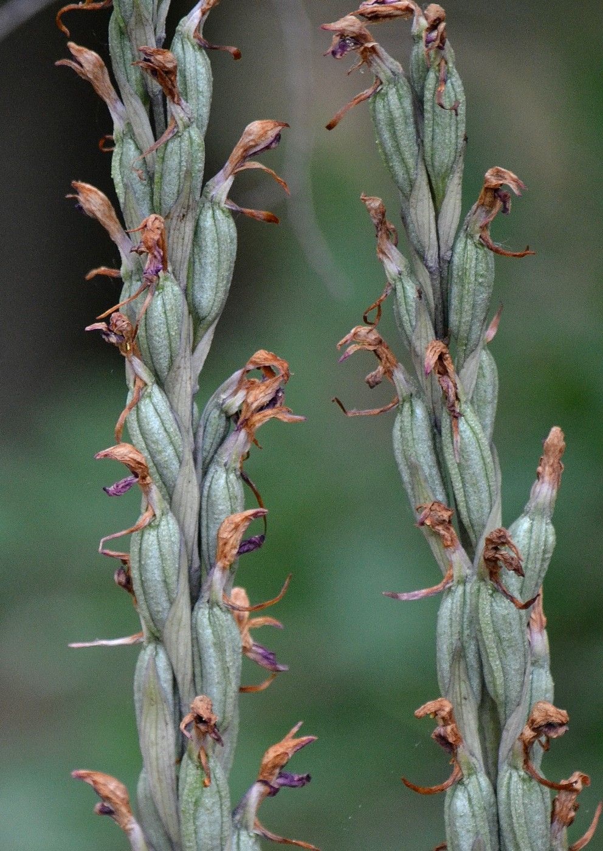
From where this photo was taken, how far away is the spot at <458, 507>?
Approx. 0.147 metres.
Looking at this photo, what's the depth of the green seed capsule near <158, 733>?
Approx. 0.145 metres.
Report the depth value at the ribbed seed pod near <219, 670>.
Approx. 0.146 metres.
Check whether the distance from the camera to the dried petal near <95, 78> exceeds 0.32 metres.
No.
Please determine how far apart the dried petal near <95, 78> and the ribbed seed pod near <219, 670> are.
Approx. 0.062 metres.
